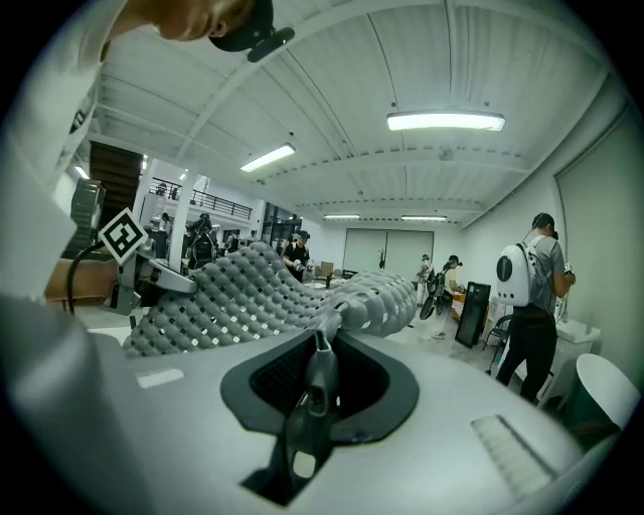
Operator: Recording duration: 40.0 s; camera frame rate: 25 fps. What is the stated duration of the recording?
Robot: 40.0 s
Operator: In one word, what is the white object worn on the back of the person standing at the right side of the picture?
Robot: Backpack
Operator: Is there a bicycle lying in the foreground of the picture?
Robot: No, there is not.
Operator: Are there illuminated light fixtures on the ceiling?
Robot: Yes, there are.
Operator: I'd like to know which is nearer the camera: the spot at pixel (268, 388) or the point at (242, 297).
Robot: The spot at pixel (268, 388)
